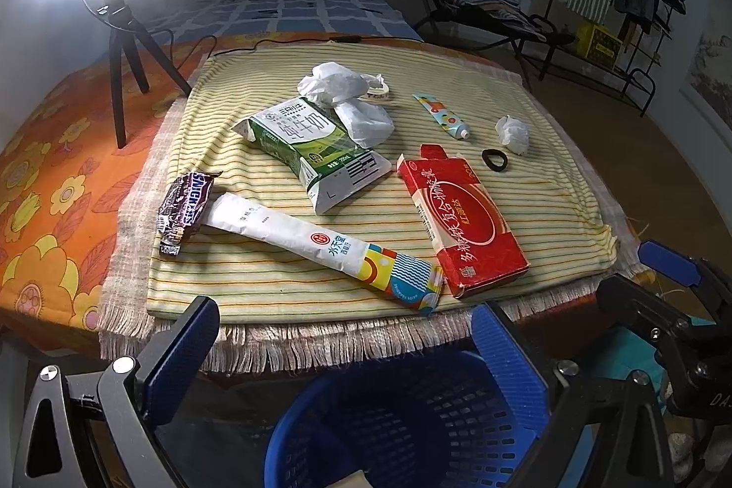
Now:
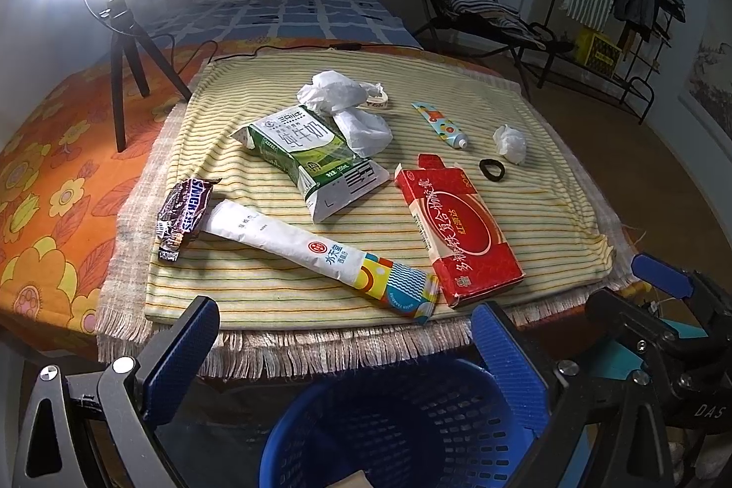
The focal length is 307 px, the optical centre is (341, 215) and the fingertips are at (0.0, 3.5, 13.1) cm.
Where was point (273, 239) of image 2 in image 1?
[275, 231]
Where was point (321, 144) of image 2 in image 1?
[323, 135]
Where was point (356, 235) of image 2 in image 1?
[359, 226]
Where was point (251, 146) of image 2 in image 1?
[252, 139]
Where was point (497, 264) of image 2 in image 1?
[501, 254]
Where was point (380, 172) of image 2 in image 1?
[382, 162]
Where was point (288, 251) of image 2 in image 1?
[291, 243]
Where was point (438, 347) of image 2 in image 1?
[443, 338]
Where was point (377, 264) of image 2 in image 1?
[381, 255]
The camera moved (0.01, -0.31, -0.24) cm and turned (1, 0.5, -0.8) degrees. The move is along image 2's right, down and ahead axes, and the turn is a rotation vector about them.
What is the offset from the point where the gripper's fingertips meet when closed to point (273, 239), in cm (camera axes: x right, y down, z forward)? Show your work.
Match in image 1: (275, 231)
Lens distortion: small
Without the rotation = (275, 231) rotated by (-1, -0.5, 0.8) degrees = (272, 235)
Shift in y = 235 − 239 = -4 px, too small to triangulate
Depth ≈ 23.1 cm
Right of the camera ≈ -5.3 cm
Down from the camera ≈ 1.8 cm
From the fingertips = (right, down, depth) − fingertips = (-5.3, 1.8, 23.1) − (0.0, 3.5, 13.1) = (-5.3, -1.7, 10.0) cm
Is that point where the fingertips would close? no
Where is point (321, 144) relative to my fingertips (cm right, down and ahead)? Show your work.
Match in image 1: (323, 135)
Lens distortion: small
Without the rotation = (323, 135) rotated by (-1, -0.5, 0.8) degrees = (321, 140)
Shift in y = 140 − 144 = -4 px, too small to triangulate
Depth ≈ 29.8 cm
Right of the camera ≈ -1.9 cm
Down from the camera ≈ -7.1 cm
From the fingertips = (right, down, depth) − fingertips = (-1.9, -7.1, 29.8) − (0.0, 3.5, 13.1) = (-1.9, -10.6, 16.7) cm
Is that point where the fingertips would close? no
